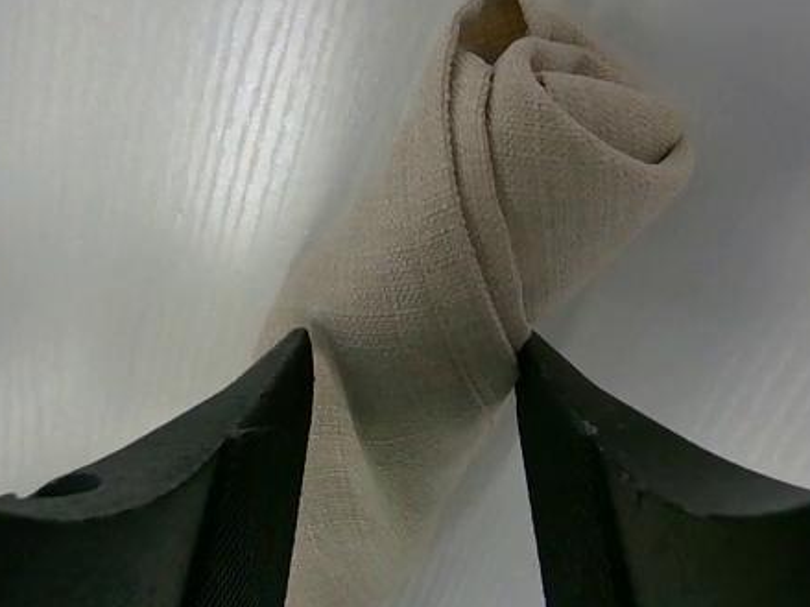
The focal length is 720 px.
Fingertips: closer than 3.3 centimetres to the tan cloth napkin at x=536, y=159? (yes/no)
no
